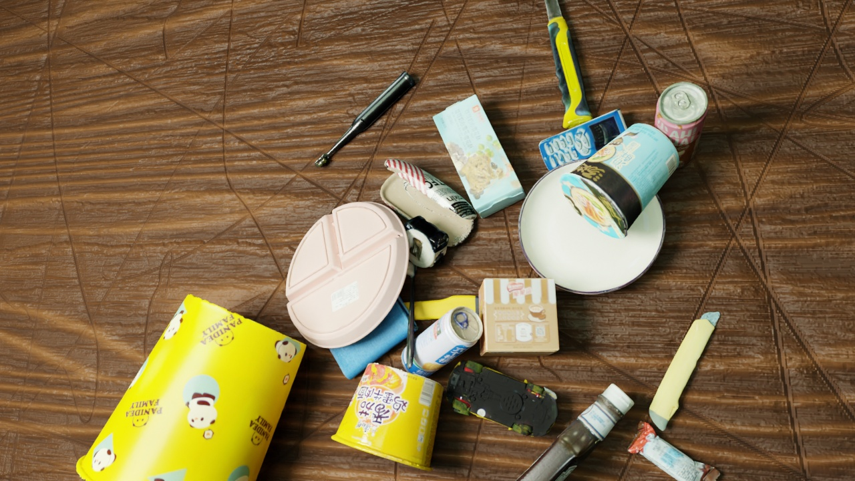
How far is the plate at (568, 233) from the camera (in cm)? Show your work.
Endpoints: (518, 227), (665, 227)
True span ~ 20.2 cm
Apparent span = 665 - 518 = 147 px
Focal length ~ 610 px
Depth = focal length * true span / apparent span = 610 * 20.2 / 147 = 83.8 cm
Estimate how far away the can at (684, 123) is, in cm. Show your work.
Endpoints: (702, 88), (680, 166)
True span ~ 10.5 cm
Apparent span = sqrt((702 - 680)**2 + (166 - 88)**2) = 81 px
Depth = focal length * true span / apparent span = 610 * 10.5 / 81 = 79.1 cm
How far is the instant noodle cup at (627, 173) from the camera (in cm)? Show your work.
Endpoints: (579, 213), (673, 144)
True span ~ 15.0 cm
Apparent span = sqrt((673 - 579)**2 + (213 - 144)**2) = 117 px
Depth = focal length * true span / apparent span = 610 * 15.0 / 117 = 78.2 cm
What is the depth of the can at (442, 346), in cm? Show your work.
Endpoints: (405, 369), (478, 315)
True span ~ 12.1 cm
Apparent span = sqrt((478 - 405)**2 + (369 - 315)**2) = 91 px
Depth = focal length * true span / apparent span = 610 * 12.1 / 91 = 81.1 cm
